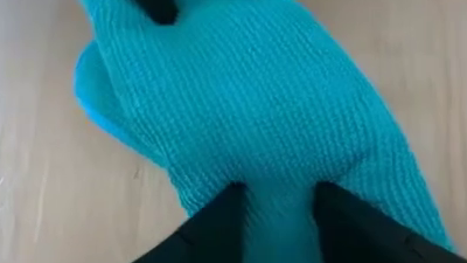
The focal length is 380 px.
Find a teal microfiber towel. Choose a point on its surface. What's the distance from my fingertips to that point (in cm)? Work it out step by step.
Where the fingertips would meet: at (277, 208), depth ≈ 11.0 cm
Teal microfiber towel: at (230, 90), depth ≈ 10.1 cm
Forward = object depth − fingertip depth = 10.1 − 11.0 = -0.9 cm
Right of the fingertips ≈ -1.3 cm
Down from the fingertips ≈ -3.3 cm
Distance = √(forward² + right² + down²) = √((-0.9)² + (-1.3)² + (-3.3)²) = 3.7 cm
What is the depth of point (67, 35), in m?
0.14
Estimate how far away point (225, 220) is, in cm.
8.1
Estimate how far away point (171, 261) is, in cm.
6.3
